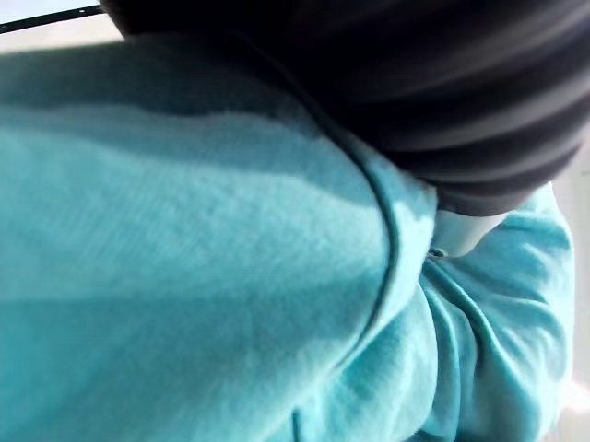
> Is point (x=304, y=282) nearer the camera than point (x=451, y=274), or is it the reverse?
point (x=304, y=282)
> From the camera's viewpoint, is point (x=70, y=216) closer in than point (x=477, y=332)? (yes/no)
Yes.
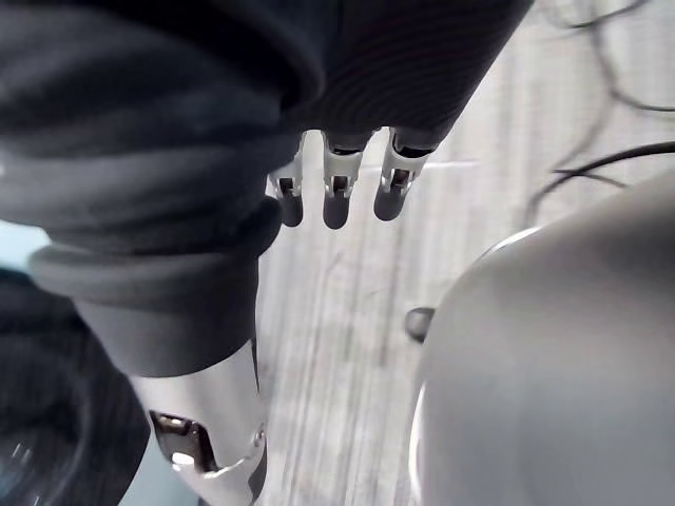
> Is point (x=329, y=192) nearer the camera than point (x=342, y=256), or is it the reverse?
point (x=329, y=192)
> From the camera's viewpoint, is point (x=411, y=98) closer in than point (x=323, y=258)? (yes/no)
Yes.
